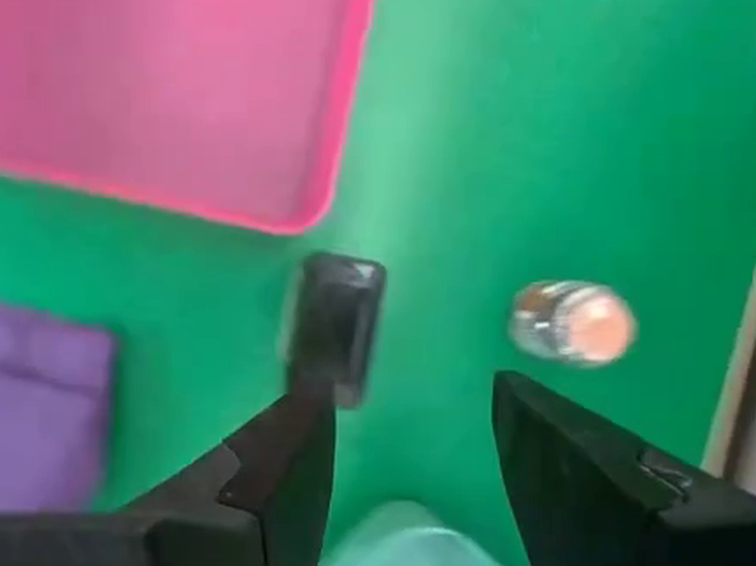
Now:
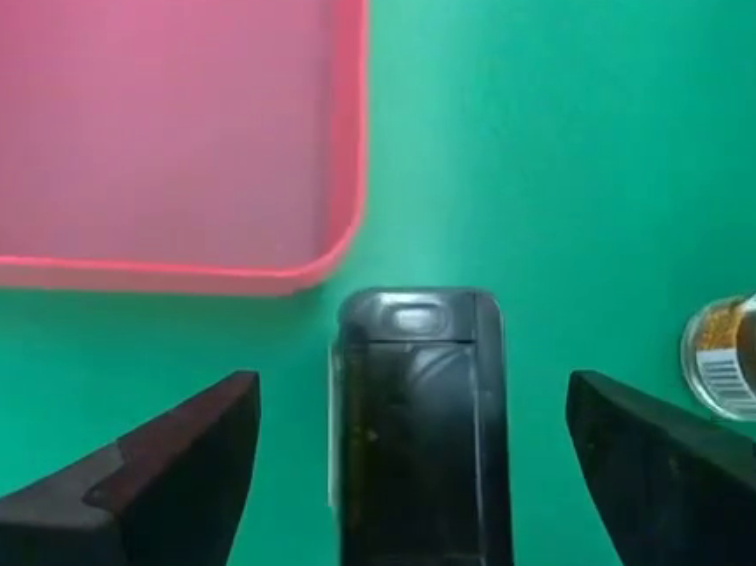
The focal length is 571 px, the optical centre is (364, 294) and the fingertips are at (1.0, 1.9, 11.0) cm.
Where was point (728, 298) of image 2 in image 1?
[544, 281]
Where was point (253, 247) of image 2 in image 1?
[248, 202]
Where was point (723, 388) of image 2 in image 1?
[525, 334]
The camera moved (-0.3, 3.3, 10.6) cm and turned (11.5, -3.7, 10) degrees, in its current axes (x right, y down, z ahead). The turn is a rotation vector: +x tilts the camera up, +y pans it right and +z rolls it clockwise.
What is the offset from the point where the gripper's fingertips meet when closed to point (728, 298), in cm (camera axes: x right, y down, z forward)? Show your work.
Same point in image 1: (544, 281)
Lens distortion: small
Corrected for the turn = (544, 281) rotated by (-11.5, 3.7, -10) degrees = (592, 361)
Shift in x = 592 - 728 = -136 px
Pixels from centre = 592 - 364 = 228 px
Depth = (focal length · move right - pixels from centre · move ahead) / shift = (571 · (-0.3) - 228 · 10.6) / (-136) = (-171.3 - 2416.8) / (-136) = -2588.1 / (-136) = 19.0 cm
Right of the camera ≈ 12.3 cm
Down from the camera ≈ 0.1 cm
Offset = (right, down, depth) - fingertips = (12.3, 0.1, 19.0) - (1.0, 1.9, 11.0) = (11.3, -1.8, 8.0) cm
Between the fingers? no
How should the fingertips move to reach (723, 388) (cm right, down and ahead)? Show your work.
Same point in image 1: (525, 334)
Lens distortion: small
Corrected for the turn = (525, 334) rotated by (-11.5, 3.7, -10) degrees = (586, 420)
Shift in x = 586 - 723 = -137 px
Pixels from centre = 586 - 364 = 222 px
Depth = (focal length · move right - pixels from centre · move ahead) / shift = (571 · (-0.3) - 222 · 10.6) / (-137) = (-171.3 - 2353.2) / (-137) = -2524.5 / (-137) = 18.4 cm
Right of the camera = (x - centre x) · depth / focal length = (723 - 364) · 18.4 / 571 = 11.6 cm
Down from the camera = (y - centre y) · depth / focal length = (388 - 294) · 18.4 / 571 = 3.0 cm
Offset = (right, down, depth) - fingertips = (11.6, 3.0, 18.4) - (1.0, 1.9, 11.0) = (10.6, 1.1, 7.4) cm
Between the fingers? no
